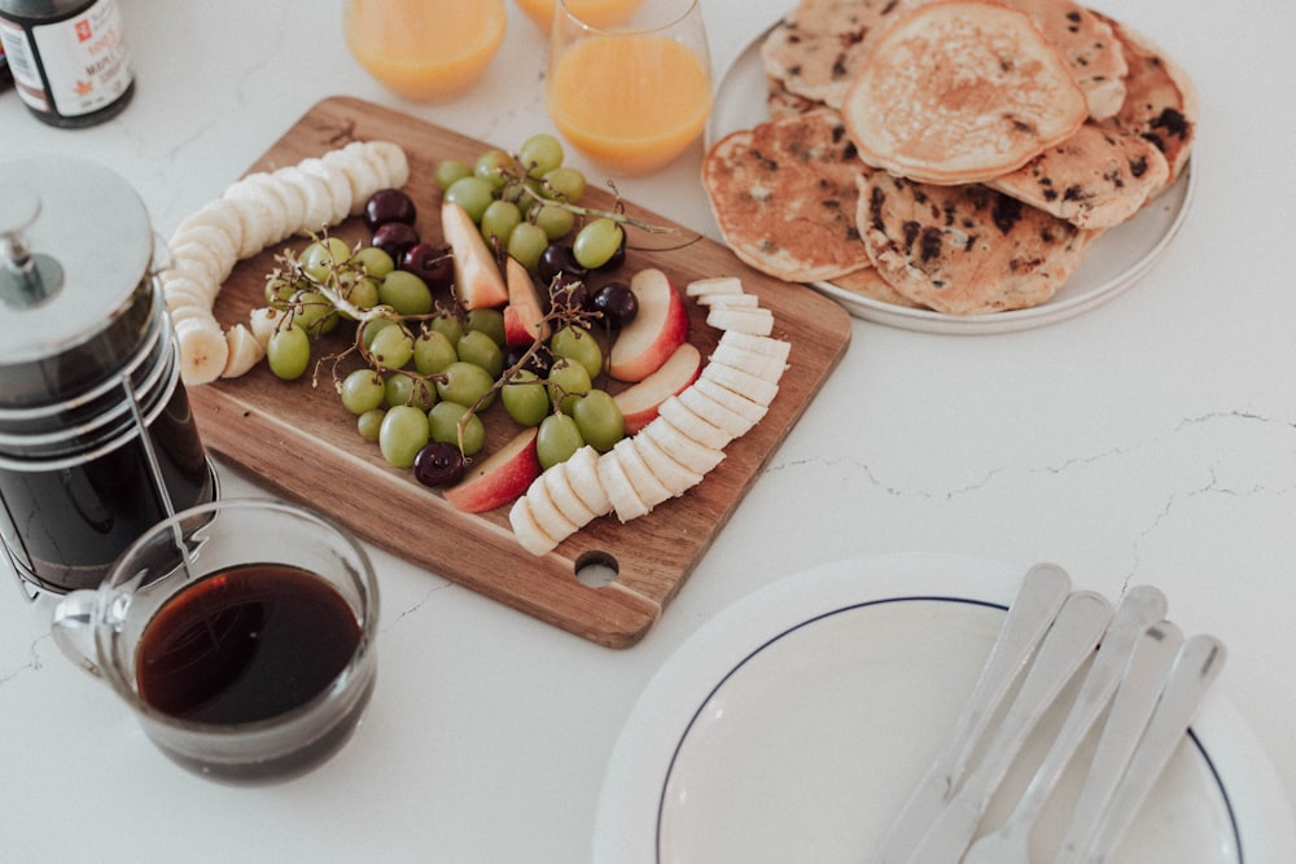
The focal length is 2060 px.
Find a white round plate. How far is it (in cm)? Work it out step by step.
Position in the image: (1072, 299)
Endpoints: (706, 136), (1130, 284)
Size in pixels = √((1130 - 706)² + (284 - 136)²) = 449 px
Real size ≈ 21.6 cm
Depth = focal length · real size / size in pixels = 2060 · 21.6 / 449 = 99.1 cm
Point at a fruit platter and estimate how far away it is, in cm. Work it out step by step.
Position in the image: (506, 444)
Endpoints: (179, 325), (780, 439)
Size in pixels = √((780 - 179)² + (439 - 325)²) = 612 px
Real size ≈ 27.2 cm
Depth = focal length · real size / size in pixels = 2060 · 27.2 / 612 = 91.6 cm
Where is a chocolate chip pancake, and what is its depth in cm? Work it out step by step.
Position in the image: (963, 246)
Endpoints: (859, 220), (1075, 270)
Size in pixels = √((1075 - 859)² + (270 - 220)²) = 222 px
Real size ≈ 10.3 cm
Depth = focal length · real size / size in pixels = 2060 · 10.3 / 222 = 95.6 cm
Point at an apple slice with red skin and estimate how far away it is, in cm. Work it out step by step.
Position in the image: (649, 328)
Endpoints: (629, 381), (668, 279)
Size in pixels = √((668 - 629)² + (381 - 279)²) = 109 px
Real size ≈ 5.0 cm
Depth = focal length · real size / size in pixels = 2060 · 5.0 / 109 = 94.5 cm
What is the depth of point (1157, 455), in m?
0.931
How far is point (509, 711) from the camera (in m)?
0.846
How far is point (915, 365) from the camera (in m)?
0.961
